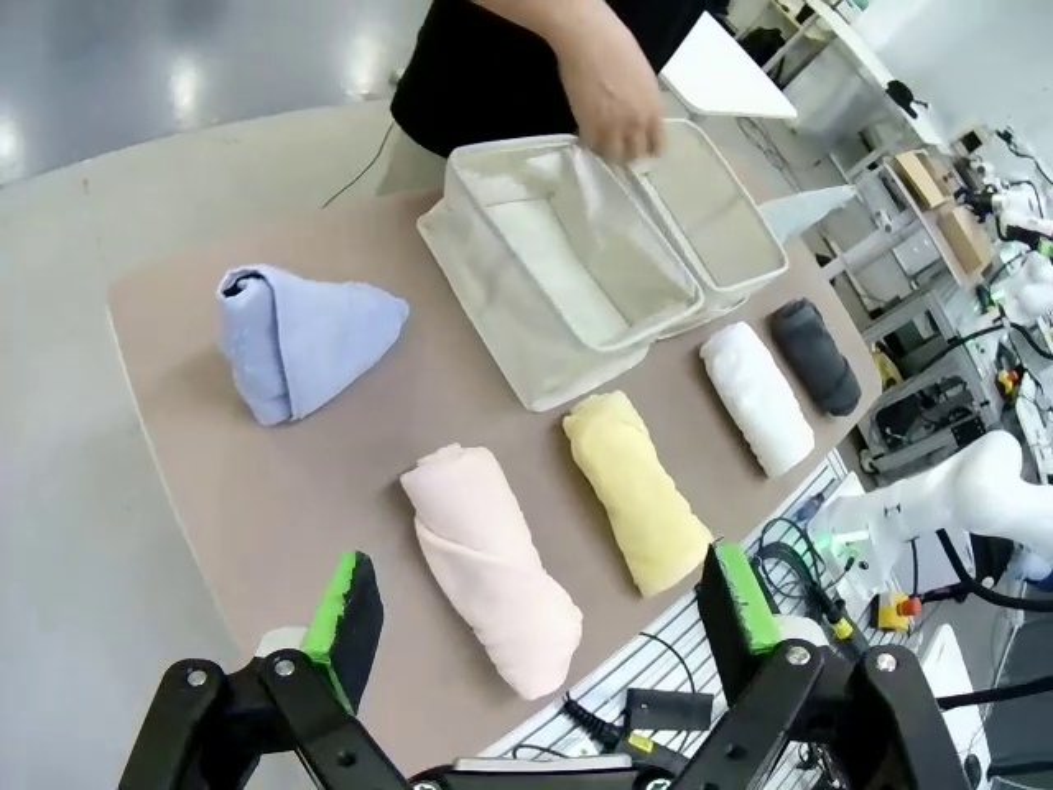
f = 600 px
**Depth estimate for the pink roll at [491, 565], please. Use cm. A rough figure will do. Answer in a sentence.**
Relative to the camera, the pink roll at [491, 565] sits at a depth of 53cm.

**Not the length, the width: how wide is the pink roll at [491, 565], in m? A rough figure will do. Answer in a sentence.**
The pink roll at [491, 565] has a width of 0.09m.

